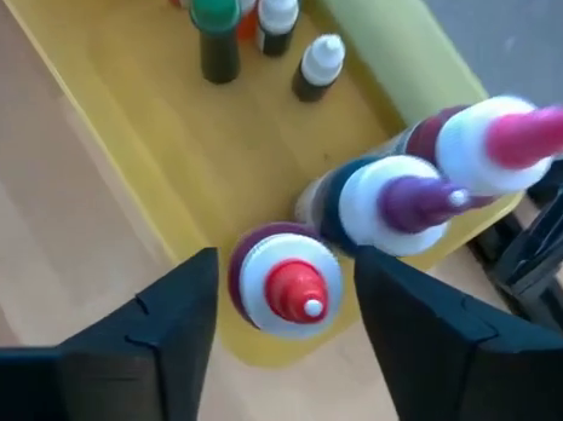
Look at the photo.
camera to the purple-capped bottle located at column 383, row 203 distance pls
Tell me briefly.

Somewhere near 101 millimetres.

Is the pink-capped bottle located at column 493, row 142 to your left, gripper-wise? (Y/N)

N

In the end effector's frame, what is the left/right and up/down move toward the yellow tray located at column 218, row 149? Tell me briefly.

Jog 31 millimetres left and 10 millimetres up.

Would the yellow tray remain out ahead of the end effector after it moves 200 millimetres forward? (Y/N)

N

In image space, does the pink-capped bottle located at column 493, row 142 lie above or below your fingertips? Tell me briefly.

The pink-capped bottle located at column 493, row 142 appears above the fingertips in the image.

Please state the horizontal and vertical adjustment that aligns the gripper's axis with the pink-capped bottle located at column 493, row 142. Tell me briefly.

Go 52 millimetres right and 34 millimetres up.

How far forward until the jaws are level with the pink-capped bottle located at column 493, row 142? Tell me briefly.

That'd be 7 millimetres.

